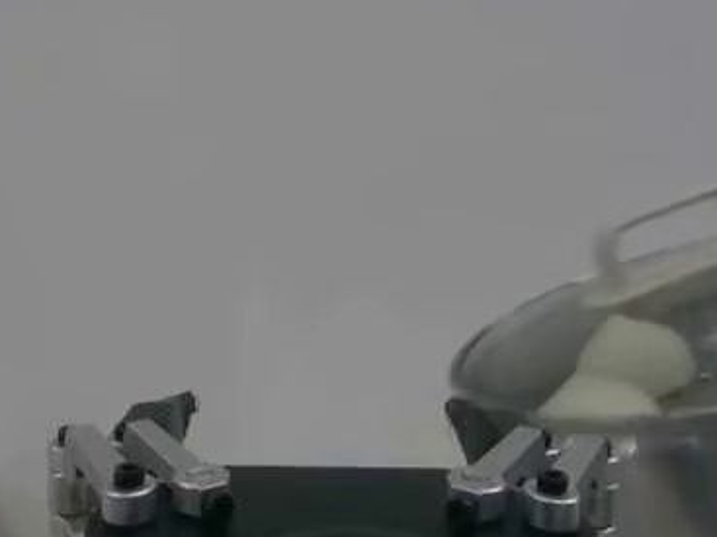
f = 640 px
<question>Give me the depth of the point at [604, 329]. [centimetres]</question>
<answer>47.6 centimetres.</answer>
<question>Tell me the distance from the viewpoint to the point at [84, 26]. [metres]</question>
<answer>0.641 metres.</answer>
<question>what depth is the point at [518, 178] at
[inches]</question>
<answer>27.5 inches.</answer>
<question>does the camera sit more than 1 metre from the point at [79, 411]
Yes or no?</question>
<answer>No.</answer>
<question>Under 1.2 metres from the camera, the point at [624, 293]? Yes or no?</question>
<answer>Yes.</answer>
